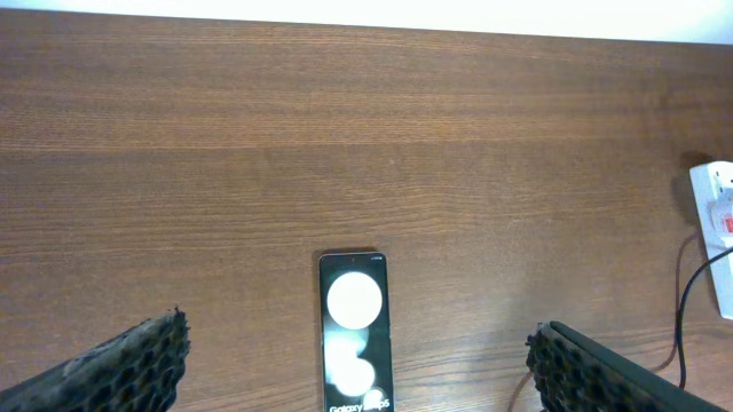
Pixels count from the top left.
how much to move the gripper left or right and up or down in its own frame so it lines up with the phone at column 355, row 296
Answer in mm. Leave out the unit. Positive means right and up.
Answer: -12, -179
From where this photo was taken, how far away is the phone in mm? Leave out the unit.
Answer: 381
